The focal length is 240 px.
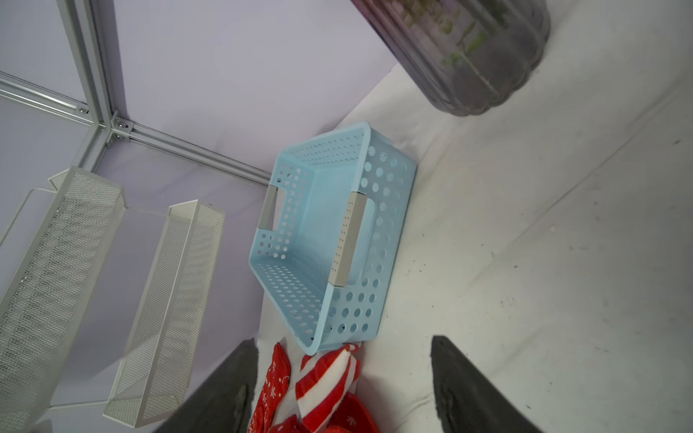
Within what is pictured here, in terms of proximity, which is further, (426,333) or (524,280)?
(426,333)

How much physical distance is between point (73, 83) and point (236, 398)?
657mm

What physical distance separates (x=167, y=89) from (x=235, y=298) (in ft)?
1.437

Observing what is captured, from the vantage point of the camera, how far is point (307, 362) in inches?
10.34

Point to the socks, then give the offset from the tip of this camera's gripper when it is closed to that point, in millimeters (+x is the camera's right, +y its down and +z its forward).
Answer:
(326, 378), offset (-16, 99, 138)

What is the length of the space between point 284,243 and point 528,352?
1.378ft

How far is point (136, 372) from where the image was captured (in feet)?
1.434

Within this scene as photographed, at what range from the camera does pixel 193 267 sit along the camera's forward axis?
1.441ft

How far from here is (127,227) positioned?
1.664ft

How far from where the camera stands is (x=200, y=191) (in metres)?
0.616

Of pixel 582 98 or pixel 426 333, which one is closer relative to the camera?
pixel 582 98

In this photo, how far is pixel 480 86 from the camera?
208mm

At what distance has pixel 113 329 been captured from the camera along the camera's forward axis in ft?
1.477

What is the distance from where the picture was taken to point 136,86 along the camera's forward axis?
0.468 meters

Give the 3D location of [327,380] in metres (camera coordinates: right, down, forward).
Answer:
(-0.013, 0.151, 0.232)

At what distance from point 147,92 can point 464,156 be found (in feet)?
1.933

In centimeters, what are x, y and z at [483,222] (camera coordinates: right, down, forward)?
(11.7, 0.8, 20.2)

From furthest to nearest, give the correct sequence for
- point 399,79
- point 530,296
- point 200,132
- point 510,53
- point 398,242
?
1. point 200,132
2. point 399,79
3. point 398,242
4. point 510,53
5. point 530,296
